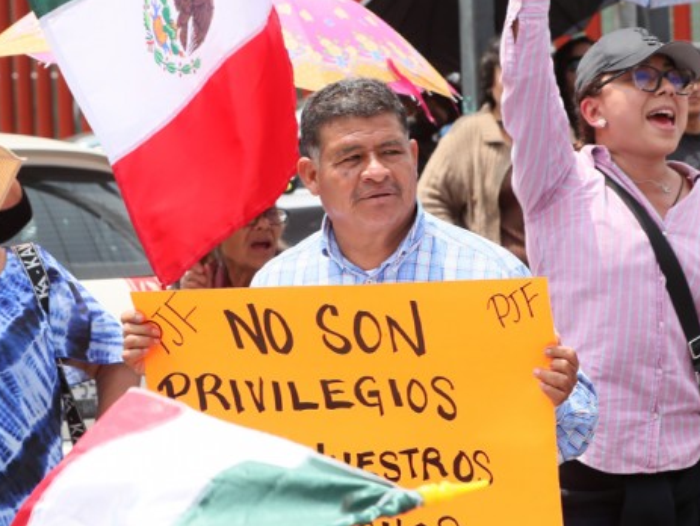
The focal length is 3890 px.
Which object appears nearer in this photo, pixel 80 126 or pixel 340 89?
pixel 340 89

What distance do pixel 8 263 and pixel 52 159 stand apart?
20.6ft

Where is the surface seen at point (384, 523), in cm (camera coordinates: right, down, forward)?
(7, 53, 787)

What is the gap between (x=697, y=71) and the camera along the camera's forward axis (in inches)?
381

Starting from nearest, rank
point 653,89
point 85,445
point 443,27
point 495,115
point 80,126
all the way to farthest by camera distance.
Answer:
1. point 85,445
2. point 653,89
3. point 495,115
4. point 443,27
5. point 80,126

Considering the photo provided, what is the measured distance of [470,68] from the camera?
15.9 meters

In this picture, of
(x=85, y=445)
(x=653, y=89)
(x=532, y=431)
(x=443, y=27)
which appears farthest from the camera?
(x=443, y=27)

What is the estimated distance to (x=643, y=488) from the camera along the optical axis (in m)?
9.10

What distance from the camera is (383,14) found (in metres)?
20.0

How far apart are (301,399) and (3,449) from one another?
850mm

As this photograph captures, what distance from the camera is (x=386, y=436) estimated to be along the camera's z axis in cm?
807

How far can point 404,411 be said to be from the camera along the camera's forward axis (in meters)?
8.08

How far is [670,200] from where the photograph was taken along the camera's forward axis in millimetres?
9560

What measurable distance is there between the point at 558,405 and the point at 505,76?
53.8 inches

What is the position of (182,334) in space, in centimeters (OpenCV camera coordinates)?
(-36, 15, 831)

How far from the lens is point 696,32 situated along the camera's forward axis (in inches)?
1362

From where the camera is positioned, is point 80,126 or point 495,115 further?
point 80,126

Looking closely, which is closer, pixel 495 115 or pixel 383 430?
pixel 383 430

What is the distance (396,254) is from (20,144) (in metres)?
7.33

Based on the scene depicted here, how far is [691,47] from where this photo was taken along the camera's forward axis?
970cm

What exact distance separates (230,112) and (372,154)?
0.90 meters

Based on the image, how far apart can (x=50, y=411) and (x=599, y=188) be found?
57.2 inches

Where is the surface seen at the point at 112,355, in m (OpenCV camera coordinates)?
(-0.56, 0.22, 9.25)
